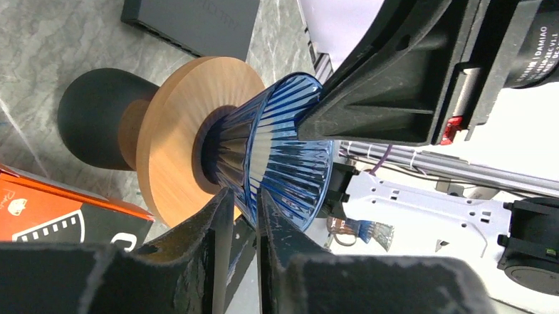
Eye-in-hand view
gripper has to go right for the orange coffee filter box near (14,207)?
Nope
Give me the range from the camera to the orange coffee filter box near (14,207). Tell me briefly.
Close to 18.8cm.
